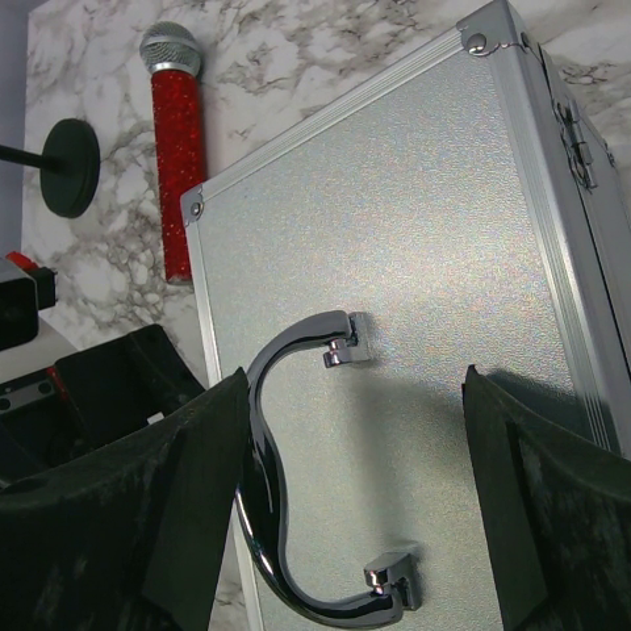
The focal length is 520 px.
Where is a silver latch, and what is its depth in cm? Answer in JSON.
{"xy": [579, 151], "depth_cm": 17.7}
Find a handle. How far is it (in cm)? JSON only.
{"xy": [334, 329], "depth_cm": 17.1}
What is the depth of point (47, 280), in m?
0.27
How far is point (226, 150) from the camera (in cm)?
45.5
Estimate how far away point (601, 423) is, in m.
0.13
